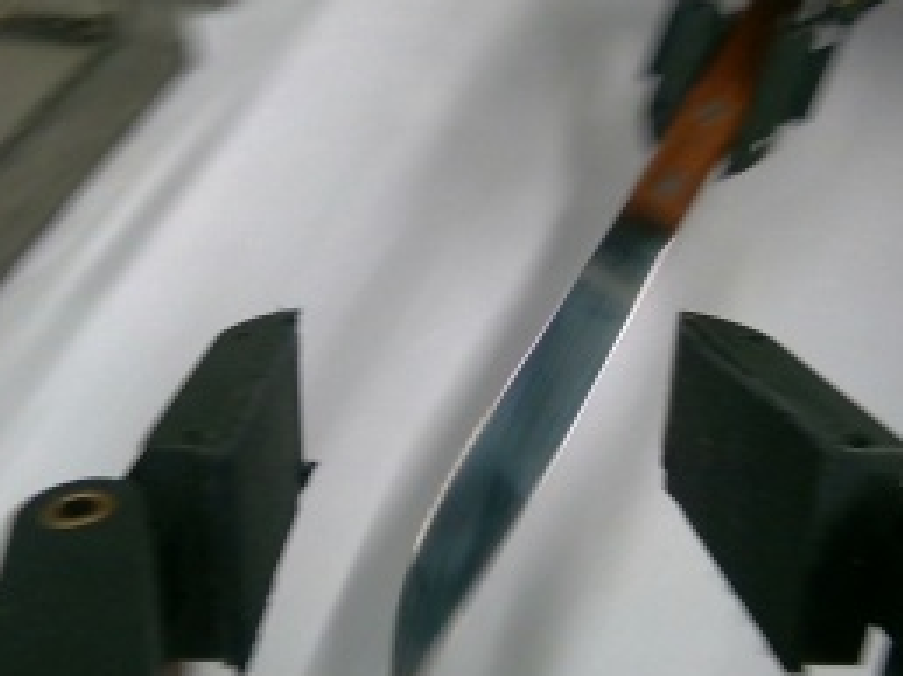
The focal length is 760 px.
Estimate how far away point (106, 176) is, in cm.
23.6
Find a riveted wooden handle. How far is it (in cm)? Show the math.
Location: (712, 117)
Opposite edges: (692, 90), (744, 118)
Span in the image = √((744 - 692)² + (118 - 90)²) = 59 px
Real span ≈ 1.4 cm
Distance from the camera = focal length × real span / span in the image = 760 × 1.4 / 59 = 18.0 cm
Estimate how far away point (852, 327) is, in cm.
21.0
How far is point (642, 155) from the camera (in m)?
0.246
